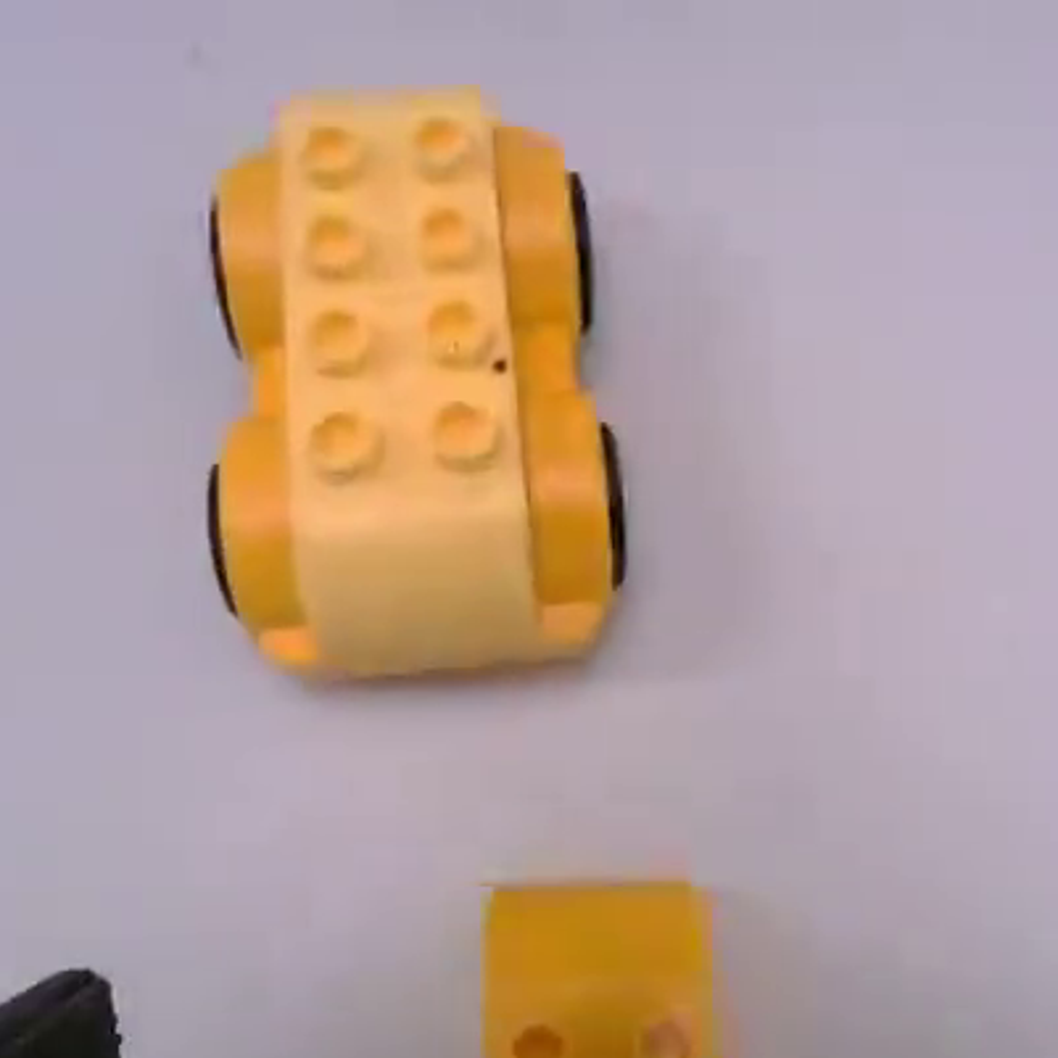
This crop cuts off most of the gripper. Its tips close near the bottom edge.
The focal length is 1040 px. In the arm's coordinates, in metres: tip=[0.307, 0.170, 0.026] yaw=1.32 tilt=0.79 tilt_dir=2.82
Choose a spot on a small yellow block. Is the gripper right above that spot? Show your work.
Small yellow block: pixel (602, 964)
Spot straight below the gripper: (597, 1020)
Error right in the image ≈ 0.000 m
Error up in the image ≈ 0.007 m
Image right, in the arm's axes = (cos(yaw), sin(yaw)) = (cos(1.32), sin(1.32)) = (0.248, 0.969)
Image up, in the arm's axes = (-sin(yaw), cos(yaw)) = (-0.969, 0.248)
Move = error right · image right + error up · image up = 0.000 · (0.248, 0.969) + 0.007 · (-0.969, 0.248) = (-0.007, 0.002) m
Target = tip + move = (0.307, 0.170) + (-0.007, 0.002) = (0.300, 0.172) m
Length of the move = √((-0.007)² + 0.002²) = 0.007 m
Lined up (within 0.02 m)? 0.007 < 0.02, so yes
